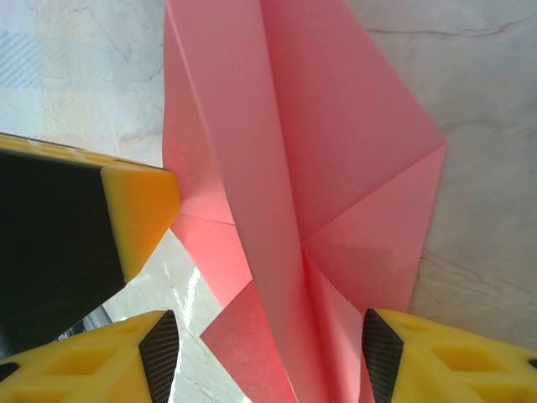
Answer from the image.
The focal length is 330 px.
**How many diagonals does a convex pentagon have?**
A convex pentagon has five diagonals.

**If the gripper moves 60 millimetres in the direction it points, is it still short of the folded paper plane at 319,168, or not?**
no

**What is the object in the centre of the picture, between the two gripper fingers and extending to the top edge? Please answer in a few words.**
A folded sheet of pink paper

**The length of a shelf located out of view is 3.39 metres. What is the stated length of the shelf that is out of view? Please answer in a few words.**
3.39 metres

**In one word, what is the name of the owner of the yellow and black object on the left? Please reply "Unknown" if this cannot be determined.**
Unknown

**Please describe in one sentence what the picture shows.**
A folded piece of pink paper lies on a pale, marble-patterned surface, with a yellow and black object to its left and yellow gripper fingers with black ridged tips at the bottom.

